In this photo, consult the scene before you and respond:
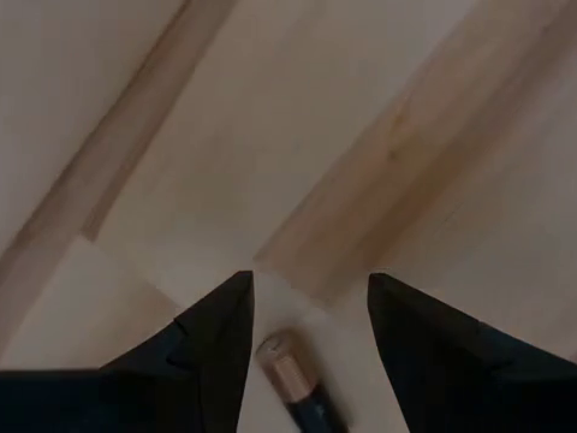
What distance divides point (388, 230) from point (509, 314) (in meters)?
0.045

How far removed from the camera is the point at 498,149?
0.331 ft

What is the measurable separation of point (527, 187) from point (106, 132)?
0.373 ft

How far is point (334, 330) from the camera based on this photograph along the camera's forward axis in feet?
0.401

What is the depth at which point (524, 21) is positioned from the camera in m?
0.091

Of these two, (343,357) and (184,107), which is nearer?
(184,107)

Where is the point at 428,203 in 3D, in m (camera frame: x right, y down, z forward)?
(0.038, -0.003, 0.107)

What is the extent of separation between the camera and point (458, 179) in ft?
0.341

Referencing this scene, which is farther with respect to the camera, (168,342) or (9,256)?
(9,256)

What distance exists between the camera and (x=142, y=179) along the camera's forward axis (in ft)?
0.360

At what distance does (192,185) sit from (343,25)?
0.057m

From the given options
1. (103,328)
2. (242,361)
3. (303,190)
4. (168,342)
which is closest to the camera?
(168,342)

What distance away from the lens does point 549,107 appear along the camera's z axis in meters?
0.097

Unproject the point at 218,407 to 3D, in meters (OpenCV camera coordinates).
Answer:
(-0.012, 0.033, 0.067)

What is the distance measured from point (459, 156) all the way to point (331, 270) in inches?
1.83

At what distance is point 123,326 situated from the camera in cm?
12.7

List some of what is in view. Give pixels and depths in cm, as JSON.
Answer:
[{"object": "battery", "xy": [295, 384], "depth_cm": 12.5}, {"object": "pale wooden tabletop", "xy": [392, 144], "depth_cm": 10.2}]

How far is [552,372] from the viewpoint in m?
0.057
